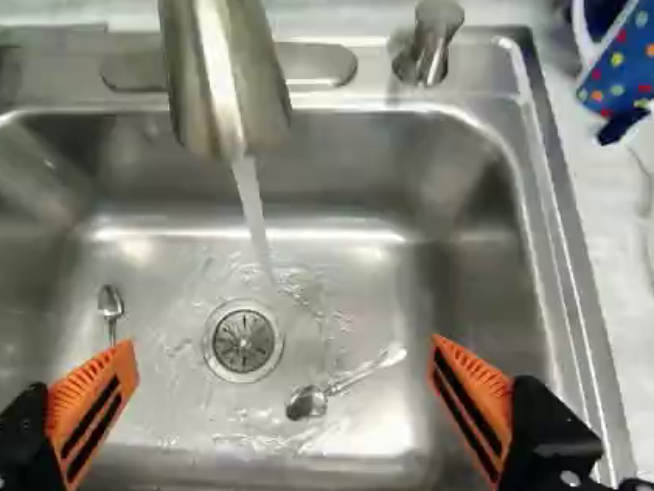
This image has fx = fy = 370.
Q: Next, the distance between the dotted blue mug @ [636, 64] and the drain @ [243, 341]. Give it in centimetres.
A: 48
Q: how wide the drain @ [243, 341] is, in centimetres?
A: 11
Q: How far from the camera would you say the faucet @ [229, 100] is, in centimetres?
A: 14
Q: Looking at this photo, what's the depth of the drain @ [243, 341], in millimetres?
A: 511
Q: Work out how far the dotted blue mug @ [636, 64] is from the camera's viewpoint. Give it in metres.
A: 0.29
